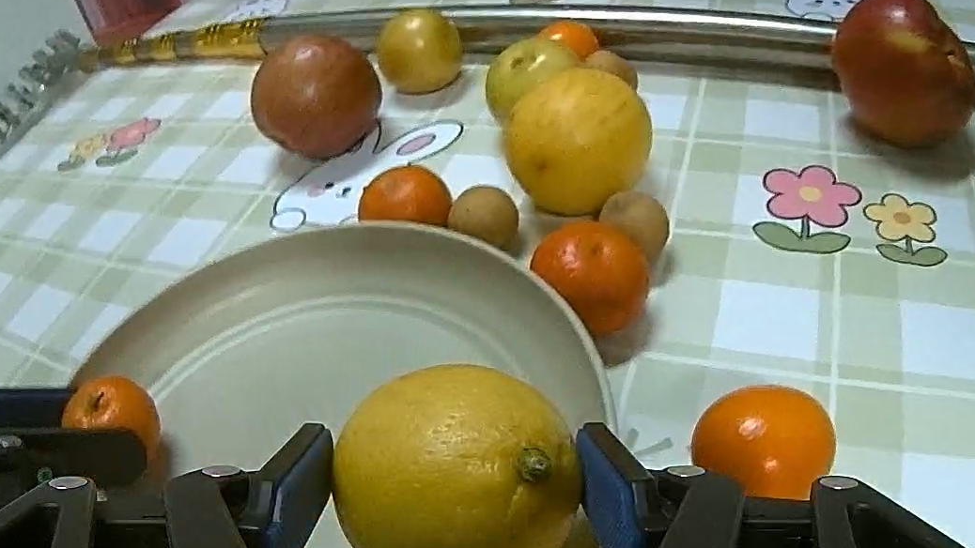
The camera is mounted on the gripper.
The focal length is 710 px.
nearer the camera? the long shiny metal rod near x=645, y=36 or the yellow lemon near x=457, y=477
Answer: The yellow lemon is the nearer one.
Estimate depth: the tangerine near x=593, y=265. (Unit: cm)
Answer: 21.8 centimetres from the camera.
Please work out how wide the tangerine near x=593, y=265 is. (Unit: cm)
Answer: Something like 3.9 centimetres.
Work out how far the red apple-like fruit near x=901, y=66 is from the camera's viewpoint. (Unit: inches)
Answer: Approximately 9.1 inches.
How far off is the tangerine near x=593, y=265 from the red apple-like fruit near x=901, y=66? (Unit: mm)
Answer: About 156 millimetres apart.
